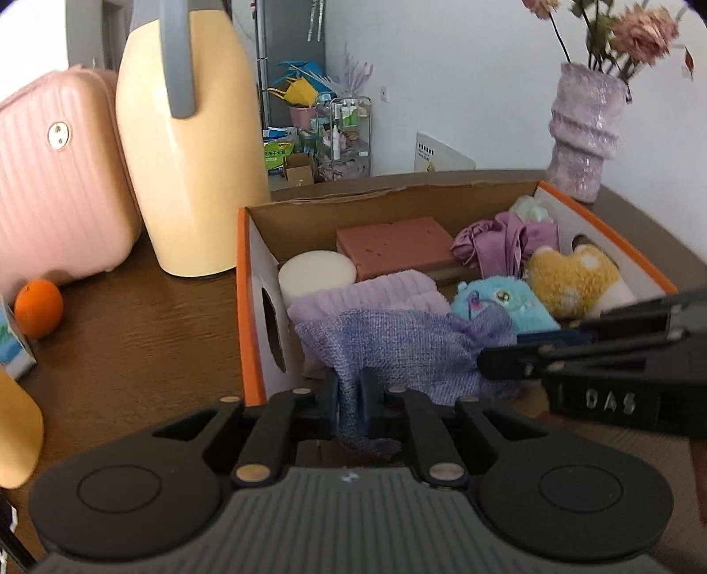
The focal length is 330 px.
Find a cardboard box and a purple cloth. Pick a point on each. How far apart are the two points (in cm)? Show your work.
Cardboard box: pixel (298, 164), depth: about 203.5 cm
Purple cloth: pixel (499, 246), depth: about 23.7 cm
Gap across the image: about 94.0 cm
Depth gap = 203.5 - 23.7 = 179.8 cm
Distance = sqrt(gap across the image^2 + depth gap^2) = sqrt(94.0^2 + 179.8^2) = 202.9 cm
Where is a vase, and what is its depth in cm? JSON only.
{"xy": [590, 102], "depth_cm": 35.2}
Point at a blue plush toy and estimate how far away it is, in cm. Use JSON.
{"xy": [511, 293], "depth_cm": 21.7}
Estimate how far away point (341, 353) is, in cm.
15.0
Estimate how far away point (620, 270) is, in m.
0.239
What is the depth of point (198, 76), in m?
0.190
